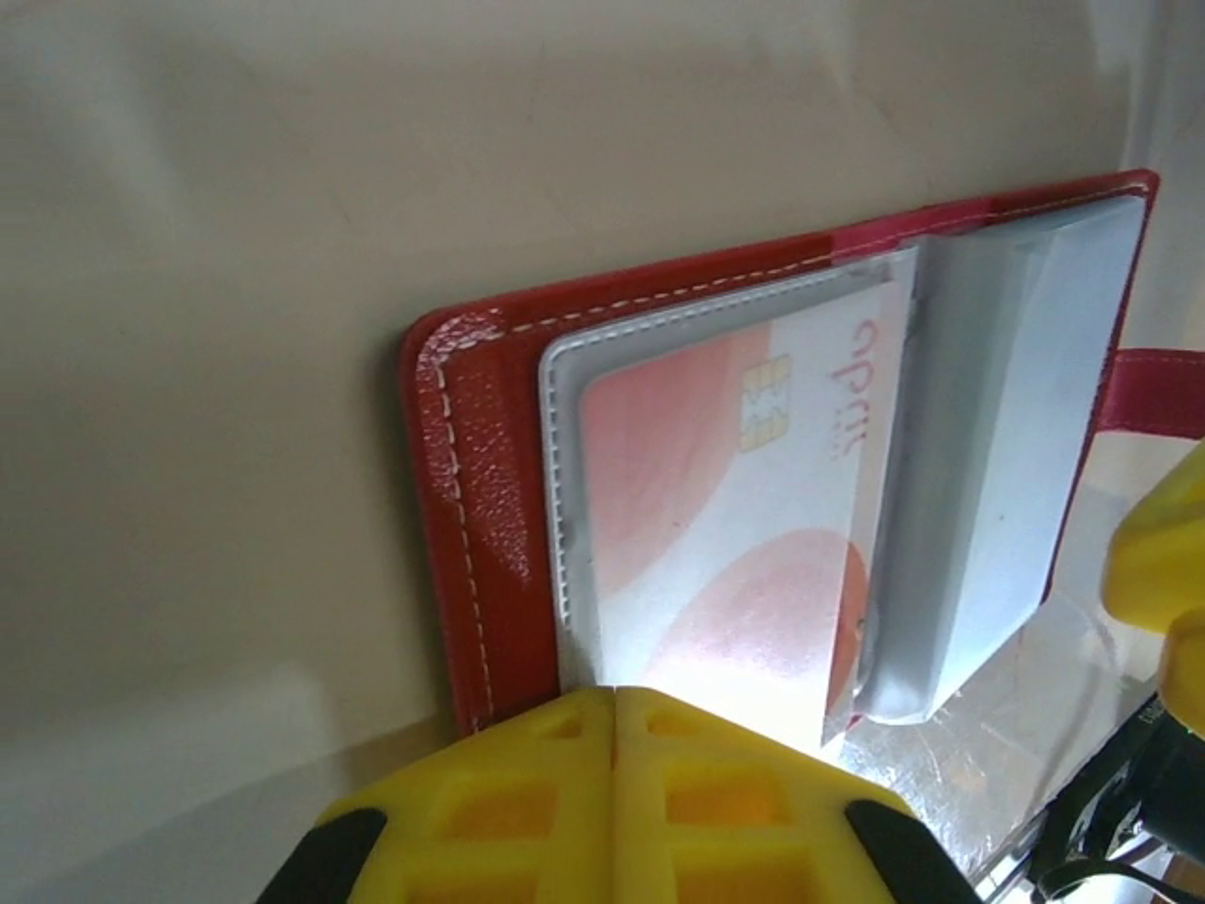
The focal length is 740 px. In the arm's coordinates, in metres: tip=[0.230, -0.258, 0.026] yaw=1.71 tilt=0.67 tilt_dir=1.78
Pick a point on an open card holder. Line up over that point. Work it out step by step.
Open card holder: pixel (481, 471)
Going straight down, the gripper lands at: (574, 688)
Gap right in the image ~ -0.015 m
Gap up in the image ~ 0.039 m
Image right, in the arm's axes = (cos(yaw), sin(yaw)) = (cos(1.71), sin(1.71)) = (-0.139, 0.990)
Image up, in the arm's axes = (-sin(yaw), cos(yaw)) = (-0.990, -0.139)
Move = gap right * image right + gap up * image up = -0.015 * (-0.139, 0.990) + 0.039 * (-0.990, -0.139) = (-0.037, -0.020) m
New position = tip + move = (0.230, -0.258) + (-0.037, -0.020) = (0.193, -0.278) m
Distance to move = sqrt((-0.037)**2 + (-0.020)**2) = 0.042 m
Lined up before the move (within 0.02 m)? 0.042 >= 0.02, so no
